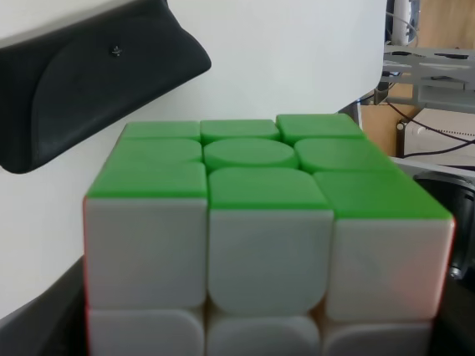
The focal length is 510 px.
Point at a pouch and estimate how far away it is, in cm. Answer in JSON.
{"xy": [84, 80], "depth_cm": 32.3}
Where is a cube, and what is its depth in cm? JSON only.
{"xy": [265, 230], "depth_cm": 7.2}
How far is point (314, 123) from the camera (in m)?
0.116
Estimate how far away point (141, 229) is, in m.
0.072
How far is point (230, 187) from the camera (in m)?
0.077
